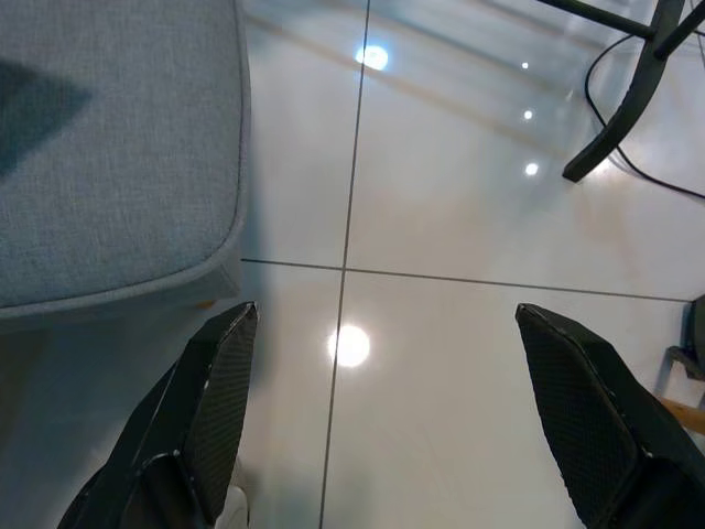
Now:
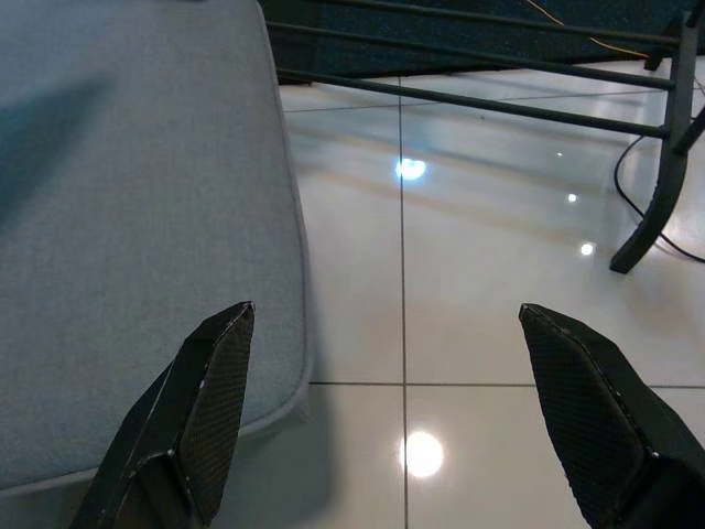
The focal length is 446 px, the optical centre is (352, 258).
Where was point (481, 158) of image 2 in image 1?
[453, 40]
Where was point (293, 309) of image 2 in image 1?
[226, 153]
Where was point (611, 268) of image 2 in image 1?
[564, 175]
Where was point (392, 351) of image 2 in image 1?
[334, 235]
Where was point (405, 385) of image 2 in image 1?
[345, 270]
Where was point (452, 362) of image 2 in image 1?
[394, 251]
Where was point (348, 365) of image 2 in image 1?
[287, 245]
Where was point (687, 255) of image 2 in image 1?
[636, 170]
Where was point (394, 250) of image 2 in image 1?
[348, 130]
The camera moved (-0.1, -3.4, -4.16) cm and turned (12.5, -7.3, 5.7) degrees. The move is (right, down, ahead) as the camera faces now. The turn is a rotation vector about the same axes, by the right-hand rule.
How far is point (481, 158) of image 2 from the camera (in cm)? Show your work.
Same point in image 1: (453, 40)
Lens distortion: small
Corrected for the turn = (453, 40) rotated by (-12.5, 7.3, -5.7) degrees = (487, 134)
Shift in y = 134 - 158 = -24 px
Pixels from centre = 134 - 258 = -124 px
Depth = (focal length * move down - pixels from centre * move ahead) / shift = (446 * (-3.4) - (-124) * (-4.16)) / (-24) = (-1516.4 - 515.84) / (-24) = -2032.24 / (-24) = 84.7 cm
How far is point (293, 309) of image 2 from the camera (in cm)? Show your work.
Same point in image 1: (226, 153)
Lens distortion: small
Corrected for the turn = (226, 153) rotated by (-12.5, 7.3, -5.7) degrees = (283, 263)
Shift in y = 263 - 309 = -46 px
Pixels from centre = 263 - 258 = 5 px
Depth = (focal length * move down - pixels from centre * move ahead) / shift = (446 * (-3.4) - 5 * (-4.16)) / (-46) = (-1516.4 - (-20.8)) / (-46) = -1495.6 / (-46) = 32.5 cm
